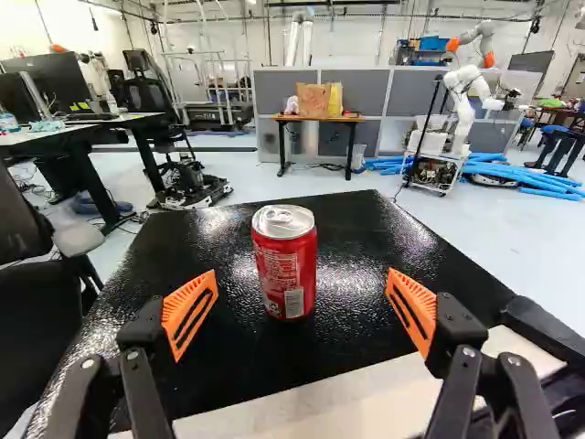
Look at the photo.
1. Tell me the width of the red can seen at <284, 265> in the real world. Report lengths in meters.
0.055 m
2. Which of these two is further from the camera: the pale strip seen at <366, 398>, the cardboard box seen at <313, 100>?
the cardboard box
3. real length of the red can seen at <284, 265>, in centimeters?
11.3 cm
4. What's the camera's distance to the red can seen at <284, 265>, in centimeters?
18.4 cm
